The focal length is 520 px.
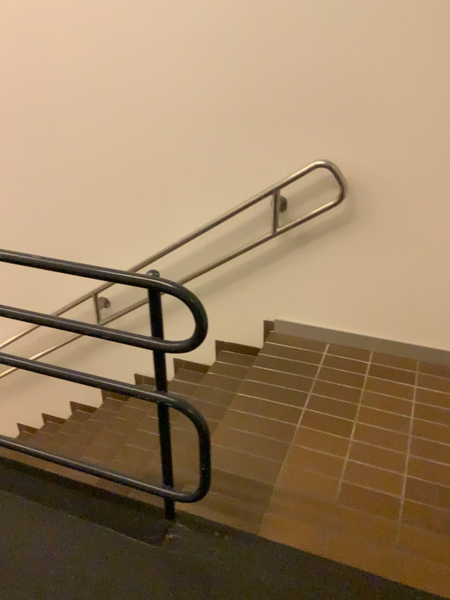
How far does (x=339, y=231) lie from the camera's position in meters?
2.30

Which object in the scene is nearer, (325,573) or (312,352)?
(325,573)

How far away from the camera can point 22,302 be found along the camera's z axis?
320cm

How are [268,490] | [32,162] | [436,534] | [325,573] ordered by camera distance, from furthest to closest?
[32,162]
[268,490]
[436,534]
[325,573]

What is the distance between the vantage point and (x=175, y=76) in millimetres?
2230

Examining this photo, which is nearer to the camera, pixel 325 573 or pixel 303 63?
pixel 325 573

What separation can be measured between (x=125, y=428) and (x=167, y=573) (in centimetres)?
141

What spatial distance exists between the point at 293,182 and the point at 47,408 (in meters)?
2.48

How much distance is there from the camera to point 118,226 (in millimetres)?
2729

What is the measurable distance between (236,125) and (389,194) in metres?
0.71

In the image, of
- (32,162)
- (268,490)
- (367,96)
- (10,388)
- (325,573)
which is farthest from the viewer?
(10,388)

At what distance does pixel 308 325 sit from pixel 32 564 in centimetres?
159

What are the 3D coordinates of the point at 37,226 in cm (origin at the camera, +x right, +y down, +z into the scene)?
(-106, -41, 292)

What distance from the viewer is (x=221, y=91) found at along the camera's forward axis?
219 cm

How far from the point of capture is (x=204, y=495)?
1783 millimetres

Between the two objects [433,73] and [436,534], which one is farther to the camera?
[433,73]

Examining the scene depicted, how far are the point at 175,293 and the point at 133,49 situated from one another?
152 centimetres

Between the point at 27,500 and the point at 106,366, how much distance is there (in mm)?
1528

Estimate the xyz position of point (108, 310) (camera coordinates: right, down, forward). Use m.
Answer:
(-0.64, 0.06, 2.85)

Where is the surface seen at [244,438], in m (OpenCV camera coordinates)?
(0.07, 0.54, 2.03)

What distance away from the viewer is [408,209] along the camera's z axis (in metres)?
2.13

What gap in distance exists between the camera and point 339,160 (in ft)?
7.04

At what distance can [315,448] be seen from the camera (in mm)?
1971
